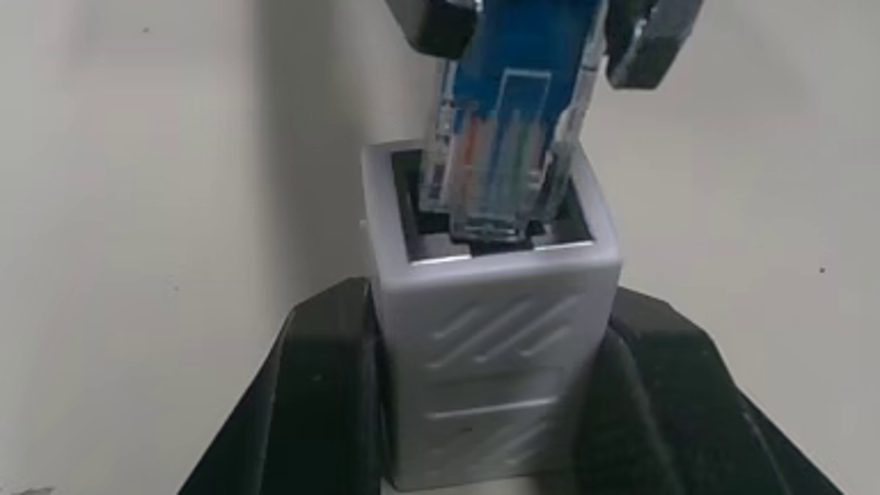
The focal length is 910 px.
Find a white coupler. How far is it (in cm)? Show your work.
Position in the image: (491, 360)
Opposite edges: (377, 319), (614, 292)
Size in the image = √((614 - 377)² + (319 - 292)²) = 239 px
Actual size ≈ 2.1 cm
Distance from the camera = focal length · actual size / size in the image = 910 · 2.1 / 239 = 8.0 cm
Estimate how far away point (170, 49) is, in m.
0.151
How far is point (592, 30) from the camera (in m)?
0.069
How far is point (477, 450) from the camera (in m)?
0.091
